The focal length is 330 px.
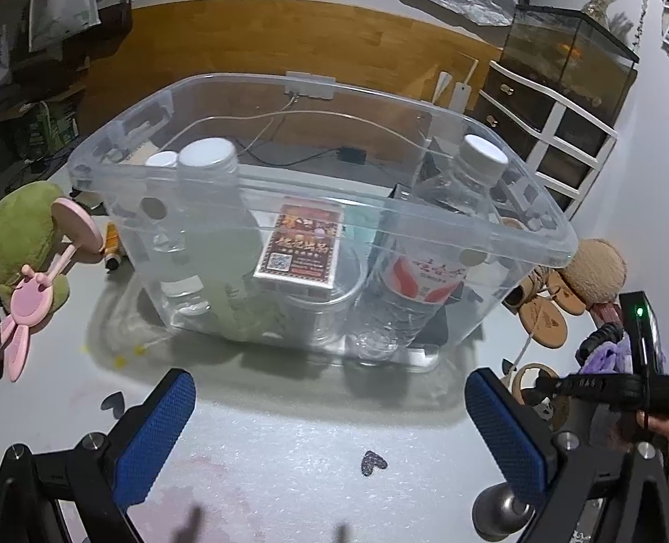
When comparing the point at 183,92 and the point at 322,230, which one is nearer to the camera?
the point at 322,230

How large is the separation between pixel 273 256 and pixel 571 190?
2.313ft

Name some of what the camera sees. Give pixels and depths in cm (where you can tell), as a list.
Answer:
- pale tabletop [278,445]: 25.8 cm
- clear plastic storage bin [516,234]
- pink rabbit-shaped stand [34,297]
- round clear tub [320,308]
- green plush toy [21,234]
- white cap [162,159]

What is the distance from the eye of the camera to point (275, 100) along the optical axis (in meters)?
0.354

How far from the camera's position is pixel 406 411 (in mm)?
302

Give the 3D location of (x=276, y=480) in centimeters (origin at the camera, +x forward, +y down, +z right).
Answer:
(23.4, 18.0, -4.9)

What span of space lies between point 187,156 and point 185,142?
19.1 cm

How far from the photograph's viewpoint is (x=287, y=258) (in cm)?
24.7

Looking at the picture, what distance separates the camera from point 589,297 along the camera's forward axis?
1.447ft

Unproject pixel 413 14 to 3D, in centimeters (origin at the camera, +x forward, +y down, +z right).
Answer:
(77.8, -82.8, 25.8)

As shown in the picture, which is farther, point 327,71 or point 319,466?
point 327,71

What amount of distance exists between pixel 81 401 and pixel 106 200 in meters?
0.211

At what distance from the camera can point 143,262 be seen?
0.243m

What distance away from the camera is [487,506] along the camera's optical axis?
0.694ft

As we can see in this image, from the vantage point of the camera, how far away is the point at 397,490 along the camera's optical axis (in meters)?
0.242

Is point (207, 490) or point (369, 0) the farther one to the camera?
point (369, 0)

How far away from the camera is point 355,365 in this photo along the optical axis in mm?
333

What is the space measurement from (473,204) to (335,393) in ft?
0.715
